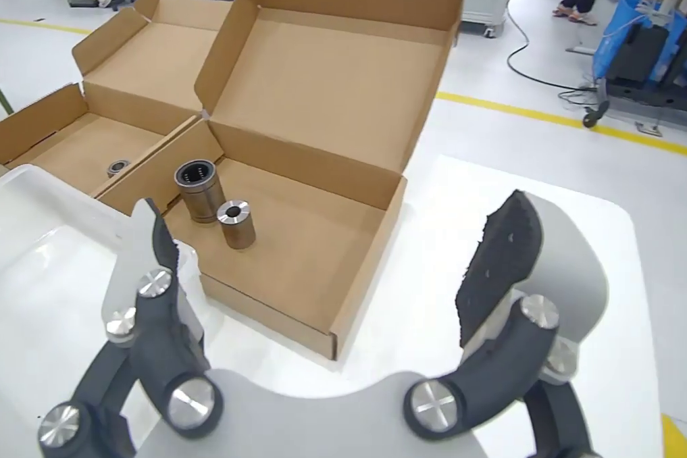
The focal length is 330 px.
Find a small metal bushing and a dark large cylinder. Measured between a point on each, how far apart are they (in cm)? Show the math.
Small metal bushing: pixel (236, 222), depth ≈ 37.3 cm
Dark large cylinder: pixel (198, 191), depth ≈ 39.2 cm
Difference in the image plane ≈ 6.3 cm
Depth difference = 39.2 − 37.3 = 1.9 cm
Total distance = √(difference in the image plane² + depth difference²) = √(6.3² + 1.9²) = 6.6 cm
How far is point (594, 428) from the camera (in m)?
0.25
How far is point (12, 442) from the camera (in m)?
0.26
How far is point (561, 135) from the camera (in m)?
1.65
